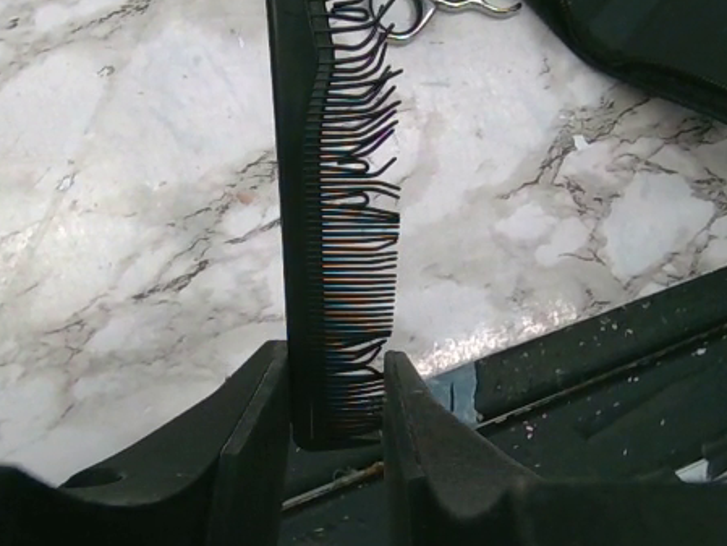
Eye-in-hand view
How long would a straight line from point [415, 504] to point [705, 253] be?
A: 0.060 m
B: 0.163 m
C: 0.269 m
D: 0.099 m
C
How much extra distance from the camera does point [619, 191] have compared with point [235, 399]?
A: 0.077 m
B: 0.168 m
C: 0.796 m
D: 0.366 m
B
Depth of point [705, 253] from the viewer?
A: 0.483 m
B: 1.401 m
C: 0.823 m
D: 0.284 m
D
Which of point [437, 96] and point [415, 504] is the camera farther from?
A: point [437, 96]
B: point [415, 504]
A
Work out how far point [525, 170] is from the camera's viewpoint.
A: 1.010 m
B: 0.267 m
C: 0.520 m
B
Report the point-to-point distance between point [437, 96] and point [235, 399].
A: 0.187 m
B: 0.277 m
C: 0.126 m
A
